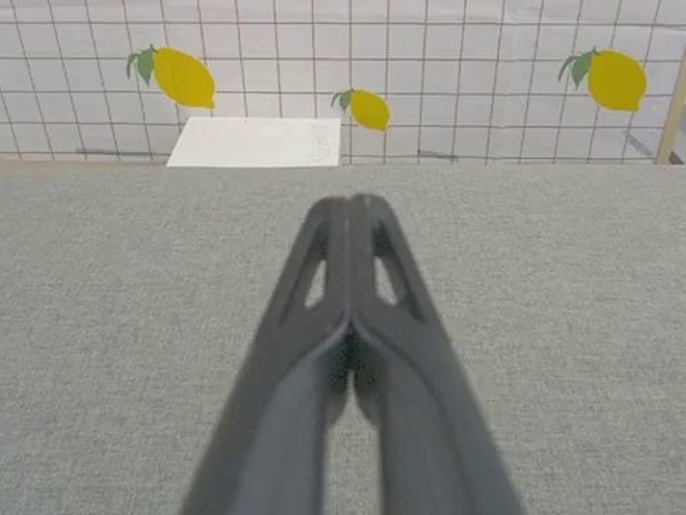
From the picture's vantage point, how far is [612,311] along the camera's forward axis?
1.079 feet

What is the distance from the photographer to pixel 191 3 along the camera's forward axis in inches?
33.58

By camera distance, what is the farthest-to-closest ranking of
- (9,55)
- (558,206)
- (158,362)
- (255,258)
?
(9,55), (558,206), (255,258), (158,362)

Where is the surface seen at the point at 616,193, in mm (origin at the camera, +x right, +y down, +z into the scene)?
(169, -41, 423)

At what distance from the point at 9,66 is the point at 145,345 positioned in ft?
2.523

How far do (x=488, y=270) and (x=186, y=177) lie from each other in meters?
0.210

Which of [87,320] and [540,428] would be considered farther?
[87,320]

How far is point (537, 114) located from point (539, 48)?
9.9 centimetres

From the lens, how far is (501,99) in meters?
0.932

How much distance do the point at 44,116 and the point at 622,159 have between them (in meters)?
0.841

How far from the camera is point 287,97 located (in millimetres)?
937

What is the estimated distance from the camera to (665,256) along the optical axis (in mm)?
364

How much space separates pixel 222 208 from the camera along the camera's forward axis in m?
0.409

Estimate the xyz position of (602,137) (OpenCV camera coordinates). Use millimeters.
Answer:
(370, -173, 968)

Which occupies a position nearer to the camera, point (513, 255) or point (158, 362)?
point (158, 362)

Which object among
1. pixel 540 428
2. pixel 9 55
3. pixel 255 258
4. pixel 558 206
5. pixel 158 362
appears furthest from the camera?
pixel 9 55

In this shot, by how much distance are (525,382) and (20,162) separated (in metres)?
0.926

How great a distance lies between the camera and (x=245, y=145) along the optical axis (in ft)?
2.970

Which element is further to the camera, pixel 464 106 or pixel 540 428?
pixel 464 106

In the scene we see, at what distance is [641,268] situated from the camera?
35.6cm

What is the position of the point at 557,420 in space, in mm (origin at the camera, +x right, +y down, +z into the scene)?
(85, 63, 282)

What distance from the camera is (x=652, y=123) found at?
0.952 metres

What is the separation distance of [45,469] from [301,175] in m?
0.243
